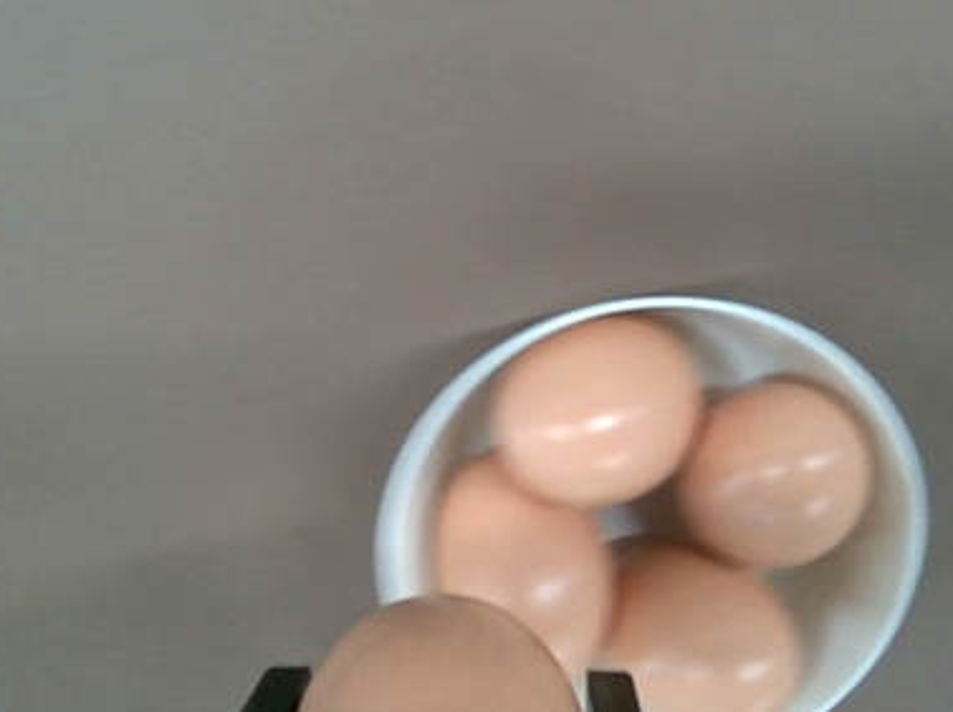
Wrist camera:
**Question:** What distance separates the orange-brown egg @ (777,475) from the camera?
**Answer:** Approximately 21.2cm.

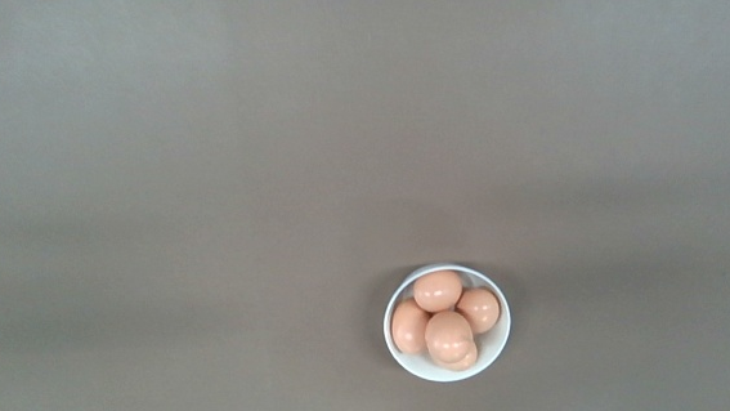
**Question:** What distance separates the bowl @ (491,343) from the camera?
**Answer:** Approximately 48.3cm.

